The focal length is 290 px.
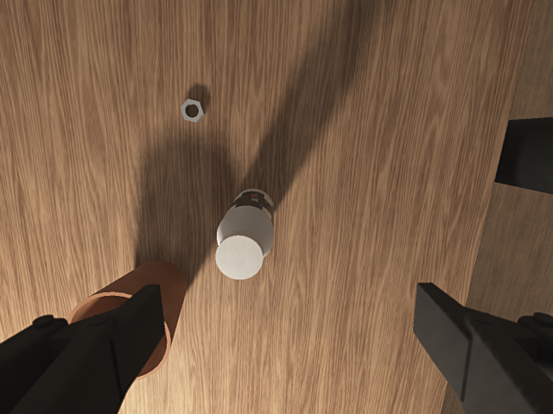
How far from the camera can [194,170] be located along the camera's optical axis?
299 mm

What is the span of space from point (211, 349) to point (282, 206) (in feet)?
0.643

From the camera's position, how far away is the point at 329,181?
30.3 centimetres

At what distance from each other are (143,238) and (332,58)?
0.872 ft

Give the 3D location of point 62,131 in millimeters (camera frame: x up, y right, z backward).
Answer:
(75, -211, -289)

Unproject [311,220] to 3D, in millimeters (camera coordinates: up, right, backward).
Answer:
(-14, 37, -312)

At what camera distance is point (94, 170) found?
0.979ft

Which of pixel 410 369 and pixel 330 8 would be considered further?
pixel 410 369

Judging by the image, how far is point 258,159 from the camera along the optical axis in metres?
0.297

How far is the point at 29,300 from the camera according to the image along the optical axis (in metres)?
0.333

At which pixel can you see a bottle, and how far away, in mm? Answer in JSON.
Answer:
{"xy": [245, 235], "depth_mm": 184}

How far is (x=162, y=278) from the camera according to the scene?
0.281 meters

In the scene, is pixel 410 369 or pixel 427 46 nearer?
pixel 427 46

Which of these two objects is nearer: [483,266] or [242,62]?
[242,62]

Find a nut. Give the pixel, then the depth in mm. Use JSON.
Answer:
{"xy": [186, 110], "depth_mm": 279}

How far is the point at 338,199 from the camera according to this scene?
30.7 cm

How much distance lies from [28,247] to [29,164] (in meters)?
0.093

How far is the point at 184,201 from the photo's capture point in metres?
0.307

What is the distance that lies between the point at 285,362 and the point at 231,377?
7.0 cm
